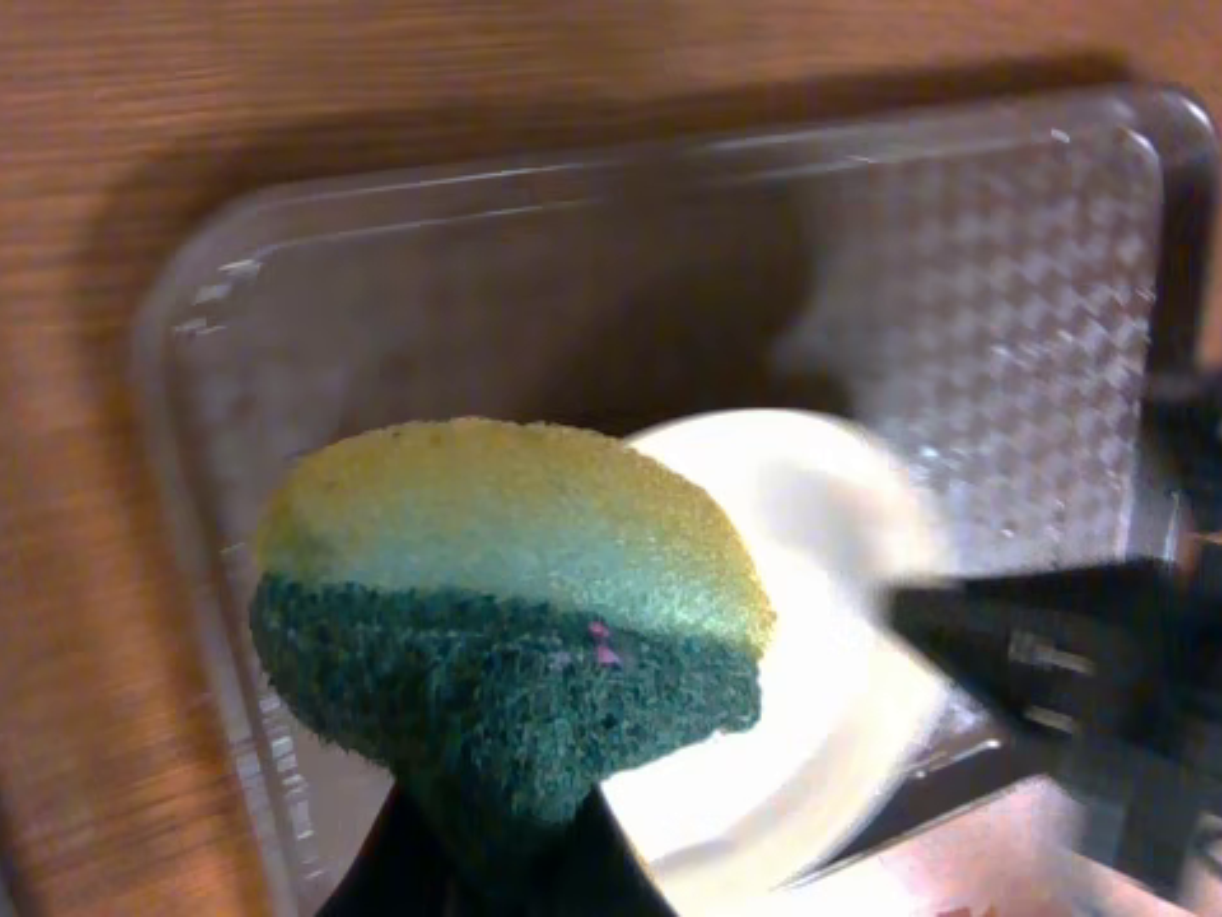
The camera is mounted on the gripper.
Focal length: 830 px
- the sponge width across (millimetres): 44
